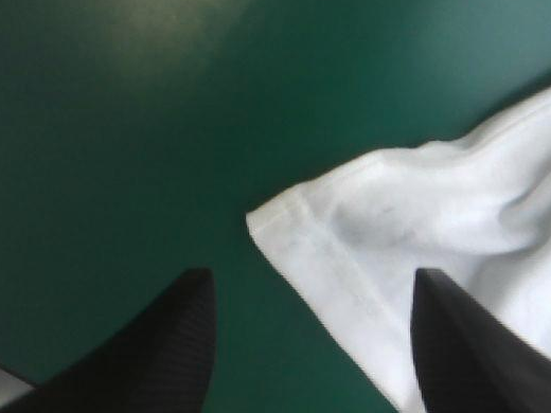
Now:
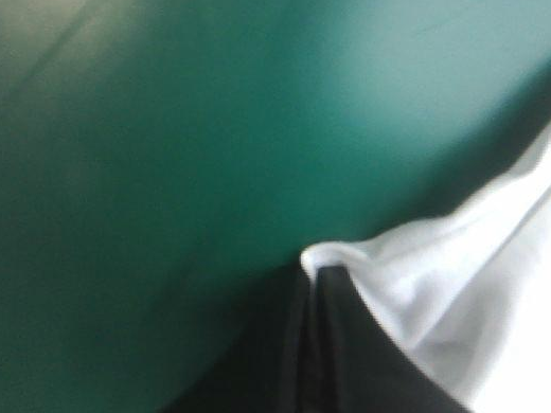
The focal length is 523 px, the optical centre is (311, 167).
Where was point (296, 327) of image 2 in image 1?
on the gripper
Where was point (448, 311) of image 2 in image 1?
[550, 215]
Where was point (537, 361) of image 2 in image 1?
out of view
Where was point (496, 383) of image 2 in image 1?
out of view
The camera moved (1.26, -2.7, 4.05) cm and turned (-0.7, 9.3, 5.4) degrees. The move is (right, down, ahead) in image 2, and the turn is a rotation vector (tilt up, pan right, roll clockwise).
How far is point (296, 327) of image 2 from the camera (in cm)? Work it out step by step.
Same point in image 1: it moves with the camera, so can't triangulate
Depth ≈ 8.9 cm
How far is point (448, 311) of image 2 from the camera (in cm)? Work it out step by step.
Same point in image 1: (550, 215)
Lens distortion: small
Corrected for the turn = (550, 215) rotated by (0.7, -9.3, -5.4) degrees = (457, 188)
Shift in y = 188 - 311 = -123 px
Pixels from centre = 188 - 167 = 21 px
Depth = (focal length · move down - pixels from centre · move ahead) / shift = (523 · (-2.7) - 21 · 4.05) / (-123) = (-1412.1 - 85.05) / (-123) = -1497.15 / (-123) = 12.2 cm
